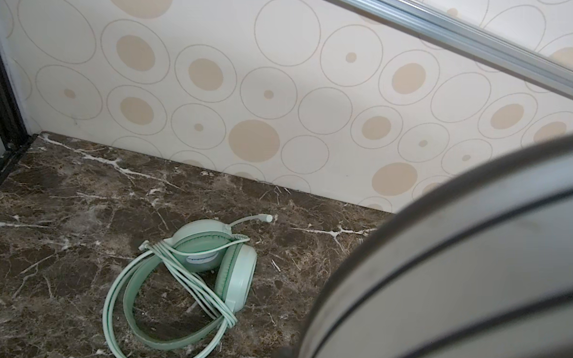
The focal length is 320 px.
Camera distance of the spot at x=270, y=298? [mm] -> 572
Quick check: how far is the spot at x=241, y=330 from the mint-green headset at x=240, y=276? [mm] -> 105
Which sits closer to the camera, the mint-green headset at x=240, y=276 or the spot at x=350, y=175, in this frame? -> mint-green headset at x=240, y=276
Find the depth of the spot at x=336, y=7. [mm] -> 478
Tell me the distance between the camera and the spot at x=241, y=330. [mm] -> 525
